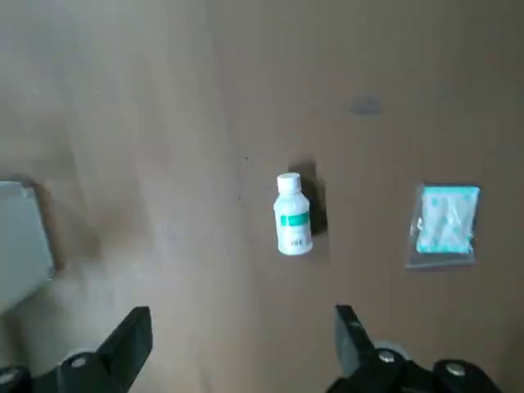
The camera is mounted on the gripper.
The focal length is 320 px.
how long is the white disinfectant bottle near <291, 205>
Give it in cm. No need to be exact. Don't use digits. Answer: ten centimetres
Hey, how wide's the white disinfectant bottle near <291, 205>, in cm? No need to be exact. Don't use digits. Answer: four centimetres
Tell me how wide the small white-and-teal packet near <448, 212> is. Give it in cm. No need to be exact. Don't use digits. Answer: seven centimetres
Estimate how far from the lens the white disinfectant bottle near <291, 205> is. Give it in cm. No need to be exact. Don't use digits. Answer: thirty-nine centimetres
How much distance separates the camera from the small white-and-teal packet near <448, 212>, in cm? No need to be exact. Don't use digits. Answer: forty-one centimetres
